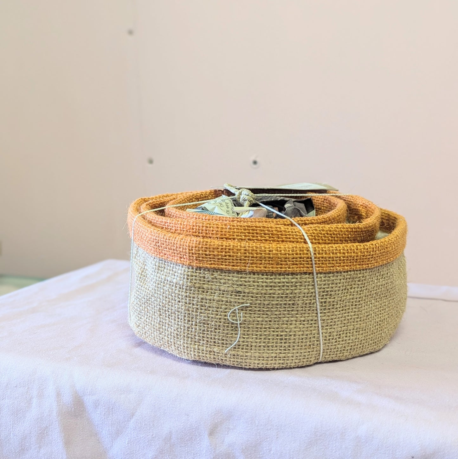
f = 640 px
Operator: Actual length of the burlap basket near (267, 282), please. [millimeters]
Robot: 245 millimeters
Operator: Compute the depth of the burlap basket near (267, 282) in camera coordinates. [millimeters]
Robot: 559 millimeters
